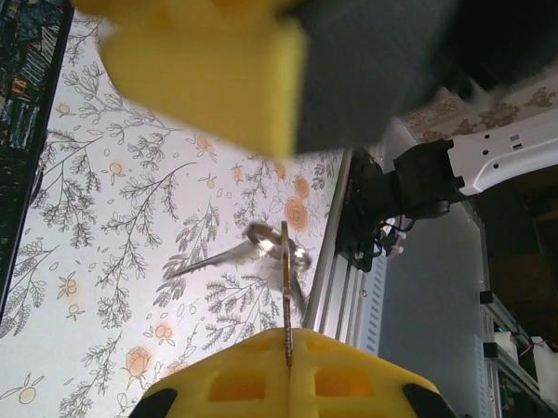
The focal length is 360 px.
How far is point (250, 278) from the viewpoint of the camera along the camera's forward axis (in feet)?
1.150

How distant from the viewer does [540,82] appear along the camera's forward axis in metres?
0.559

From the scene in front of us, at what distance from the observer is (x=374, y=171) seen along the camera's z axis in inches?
22.88

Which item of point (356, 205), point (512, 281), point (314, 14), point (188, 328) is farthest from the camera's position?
point (512, 281)

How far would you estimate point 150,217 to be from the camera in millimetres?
294

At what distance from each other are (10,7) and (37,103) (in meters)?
0.049

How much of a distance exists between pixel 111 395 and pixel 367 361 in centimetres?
23.0

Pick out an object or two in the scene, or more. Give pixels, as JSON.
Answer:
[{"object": "thin grey metal key", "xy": [285, 287]}]

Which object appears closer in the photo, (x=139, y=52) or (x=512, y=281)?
(x=139, y=52)

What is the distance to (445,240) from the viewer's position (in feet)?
2.462

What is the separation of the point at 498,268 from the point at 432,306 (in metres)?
3.809

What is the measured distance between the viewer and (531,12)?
0.080 meters

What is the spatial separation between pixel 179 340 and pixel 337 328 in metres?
0.206

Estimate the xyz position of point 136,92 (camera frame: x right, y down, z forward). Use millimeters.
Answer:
(-28, -23, 71)

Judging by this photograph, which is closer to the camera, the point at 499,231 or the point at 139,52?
the point at 139,52

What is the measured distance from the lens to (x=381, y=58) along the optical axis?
2.69 inches

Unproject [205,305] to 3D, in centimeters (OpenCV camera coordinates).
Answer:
(-6.2, 8.2, 30.8)

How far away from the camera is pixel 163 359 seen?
0.269m
